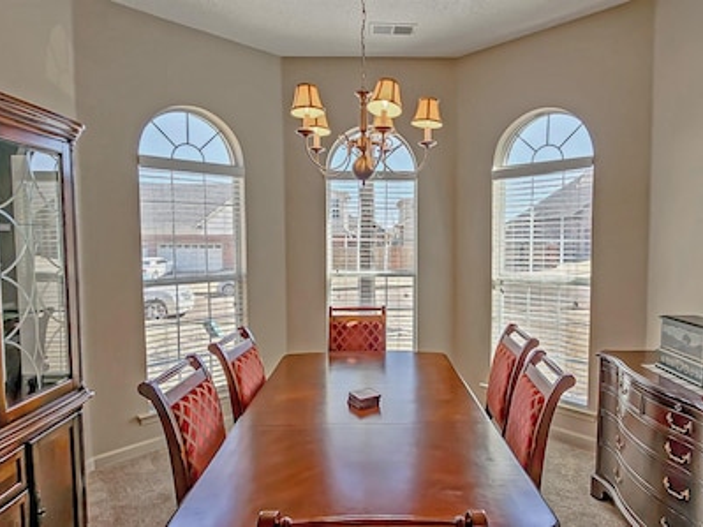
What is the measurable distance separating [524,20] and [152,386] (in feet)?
10.9

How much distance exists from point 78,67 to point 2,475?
2.46 meters

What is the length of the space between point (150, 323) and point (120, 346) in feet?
0.85

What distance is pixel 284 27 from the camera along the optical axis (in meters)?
3.66

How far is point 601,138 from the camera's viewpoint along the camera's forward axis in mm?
3441

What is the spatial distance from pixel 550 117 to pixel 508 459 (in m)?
2.90

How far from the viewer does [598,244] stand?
350 cm

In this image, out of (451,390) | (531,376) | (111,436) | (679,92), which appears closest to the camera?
(531,376)

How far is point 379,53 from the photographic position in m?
4.15

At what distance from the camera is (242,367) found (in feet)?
8.77

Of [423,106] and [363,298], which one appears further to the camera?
[363,298]

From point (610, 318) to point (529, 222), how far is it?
0.94 meters

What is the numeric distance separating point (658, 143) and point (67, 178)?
3.37 meters

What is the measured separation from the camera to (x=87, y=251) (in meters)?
3.38

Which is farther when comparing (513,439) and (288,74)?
(288,74)

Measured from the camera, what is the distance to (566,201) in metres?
3.69

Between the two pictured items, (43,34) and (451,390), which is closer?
(451,390)

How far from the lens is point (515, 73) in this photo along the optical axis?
12.7 feet

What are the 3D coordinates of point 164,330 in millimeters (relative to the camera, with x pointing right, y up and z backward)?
(-1373, -495, -3838)

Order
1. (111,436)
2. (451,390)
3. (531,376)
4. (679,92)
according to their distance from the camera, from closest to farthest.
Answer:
1. (531,376)
2. (451,390)
3. (679,92)
4. (111,436)

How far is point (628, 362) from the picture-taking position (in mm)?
2649

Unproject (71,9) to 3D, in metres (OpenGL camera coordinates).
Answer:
(-1.71, 1.56, -3.22)

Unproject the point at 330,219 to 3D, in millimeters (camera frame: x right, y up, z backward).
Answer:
(-174, 381, -4407)
